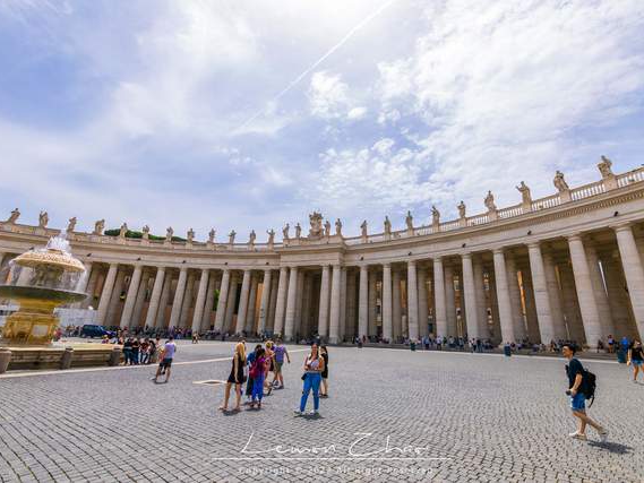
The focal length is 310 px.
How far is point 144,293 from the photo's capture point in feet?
146

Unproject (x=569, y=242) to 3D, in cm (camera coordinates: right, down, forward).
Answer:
(1943, 12, 2293)

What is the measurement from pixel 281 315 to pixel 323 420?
32.1 metres

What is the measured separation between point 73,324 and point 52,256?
27.9 m

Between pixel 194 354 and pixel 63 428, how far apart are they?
1472 cm

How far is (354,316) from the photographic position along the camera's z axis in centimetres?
3857

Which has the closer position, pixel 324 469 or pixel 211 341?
pixel 324 469

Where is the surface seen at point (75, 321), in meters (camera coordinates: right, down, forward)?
(-28.48, 9.36, 36.89)

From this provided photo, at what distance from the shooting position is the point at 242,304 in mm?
41116

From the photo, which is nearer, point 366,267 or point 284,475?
point 284,475

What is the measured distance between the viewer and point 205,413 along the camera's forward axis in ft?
22.8

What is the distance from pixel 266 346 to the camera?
371 inches

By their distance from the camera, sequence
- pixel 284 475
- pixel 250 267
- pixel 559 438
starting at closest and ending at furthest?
pixel 284 475, pixel 559 438, pixel 250 267

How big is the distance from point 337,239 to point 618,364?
2692cm

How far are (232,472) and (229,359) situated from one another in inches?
568

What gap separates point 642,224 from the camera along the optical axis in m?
21.7

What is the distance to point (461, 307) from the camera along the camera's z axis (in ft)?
149

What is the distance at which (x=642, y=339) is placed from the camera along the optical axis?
1843 centimetres

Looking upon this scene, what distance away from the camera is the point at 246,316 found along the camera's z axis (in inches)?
1631

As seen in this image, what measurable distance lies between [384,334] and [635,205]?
76.6 feet

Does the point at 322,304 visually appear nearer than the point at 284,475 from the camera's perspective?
No

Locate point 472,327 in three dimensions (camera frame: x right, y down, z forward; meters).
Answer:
(13.82, 7.91, 27.26)

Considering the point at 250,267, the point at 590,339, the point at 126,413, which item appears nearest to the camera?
the point at 126,413
